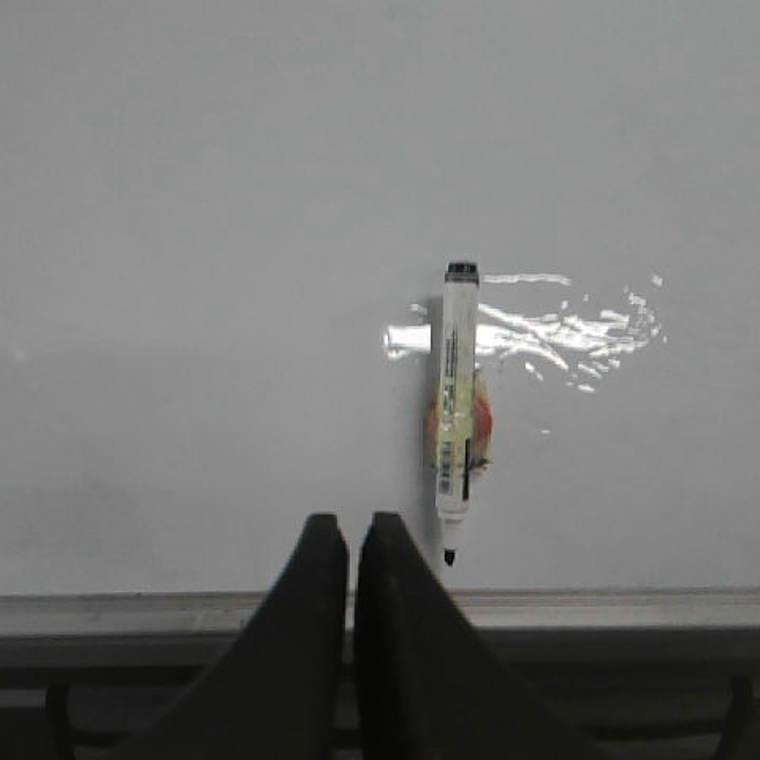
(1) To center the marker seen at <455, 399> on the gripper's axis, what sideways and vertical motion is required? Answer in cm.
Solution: right by 4.7, then down by 6.9
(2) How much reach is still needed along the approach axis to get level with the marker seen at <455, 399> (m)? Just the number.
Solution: 0.214
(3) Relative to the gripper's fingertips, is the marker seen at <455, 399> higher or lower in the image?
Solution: higher
